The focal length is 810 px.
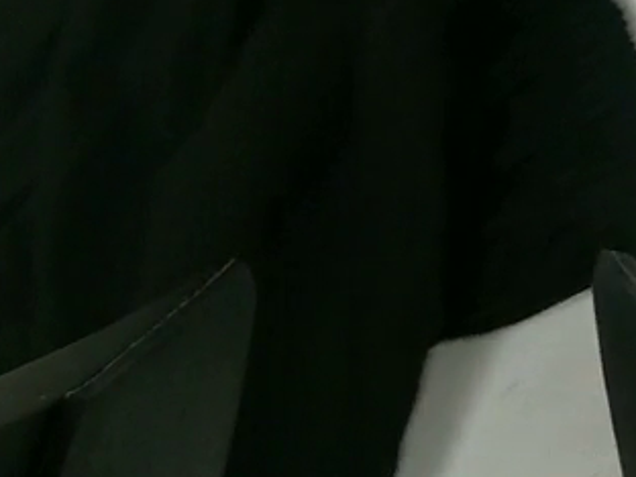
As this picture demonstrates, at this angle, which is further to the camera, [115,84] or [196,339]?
[115,84]

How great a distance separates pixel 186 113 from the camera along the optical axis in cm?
29.2

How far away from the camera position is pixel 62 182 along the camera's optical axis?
310mm

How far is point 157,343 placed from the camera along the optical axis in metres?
0.108

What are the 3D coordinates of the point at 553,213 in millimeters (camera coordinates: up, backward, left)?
(8, -256, -77)

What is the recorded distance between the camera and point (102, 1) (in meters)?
0.301

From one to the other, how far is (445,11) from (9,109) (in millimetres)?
181

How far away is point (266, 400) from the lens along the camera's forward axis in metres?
0.289

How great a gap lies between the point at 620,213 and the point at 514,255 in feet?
0.124

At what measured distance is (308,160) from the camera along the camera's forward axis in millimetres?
271

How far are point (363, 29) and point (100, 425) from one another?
194 mm

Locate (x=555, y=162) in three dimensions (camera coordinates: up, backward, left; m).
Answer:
(0.025, -0.252, -0.076)

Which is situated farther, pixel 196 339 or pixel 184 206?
pixel 184 206

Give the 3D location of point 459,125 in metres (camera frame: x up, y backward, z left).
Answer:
(0.037, -0.260, -0.046)

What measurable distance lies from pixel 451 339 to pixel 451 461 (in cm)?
4.6

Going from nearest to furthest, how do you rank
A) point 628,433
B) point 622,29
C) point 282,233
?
point 628,433 → point 622,29 → point 282,233

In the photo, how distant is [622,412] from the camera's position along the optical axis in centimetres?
12.2

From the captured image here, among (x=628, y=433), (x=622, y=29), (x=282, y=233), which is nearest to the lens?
(x=628, y=433)

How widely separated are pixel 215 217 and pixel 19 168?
9.4cm

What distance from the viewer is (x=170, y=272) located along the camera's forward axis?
11.69 inches

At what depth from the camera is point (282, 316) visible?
28.2 centimetres

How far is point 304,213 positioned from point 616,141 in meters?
0.105

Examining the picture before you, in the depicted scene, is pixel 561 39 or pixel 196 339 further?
pixel 561 39
